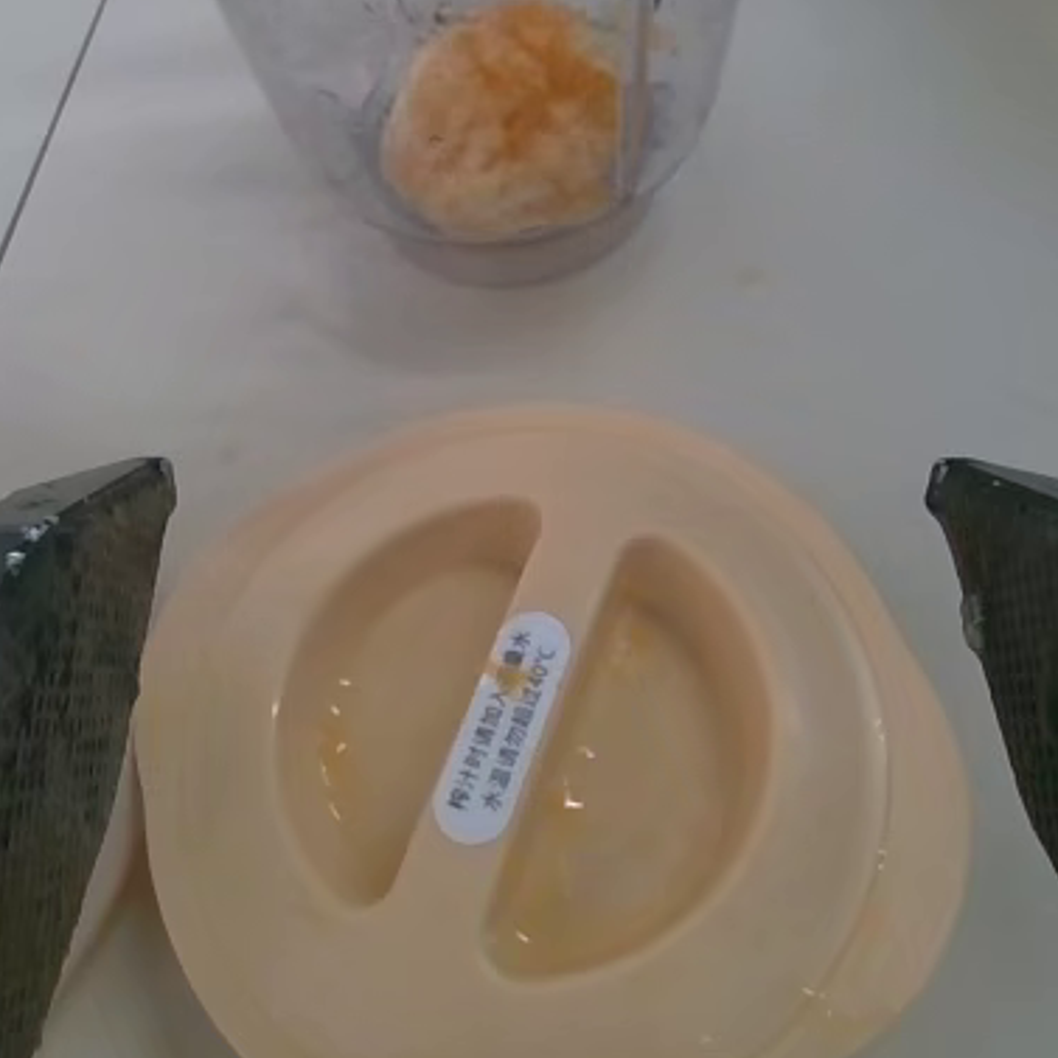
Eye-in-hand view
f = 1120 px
Grasp planning: width of the small white sticker?

1.2cm

Measure longest side of the small white sticker.

3.8cm

